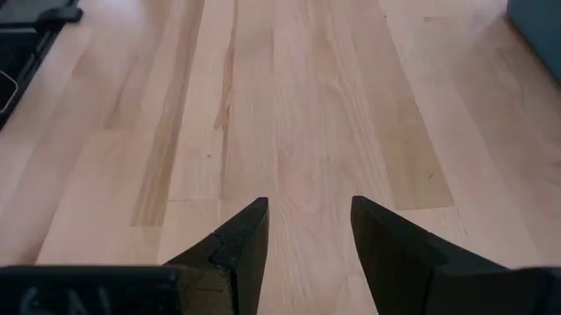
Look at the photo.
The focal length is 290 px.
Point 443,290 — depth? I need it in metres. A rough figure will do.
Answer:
0.05 m or so.
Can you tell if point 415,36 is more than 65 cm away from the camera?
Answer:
Nope.
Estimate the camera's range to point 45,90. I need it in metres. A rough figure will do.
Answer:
0.31 m from the camera.
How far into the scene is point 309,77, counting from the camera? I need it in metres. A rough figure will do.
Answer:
It's roughly 0.30 m from the lens.
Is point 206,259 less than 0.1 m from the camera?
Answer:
Yep.
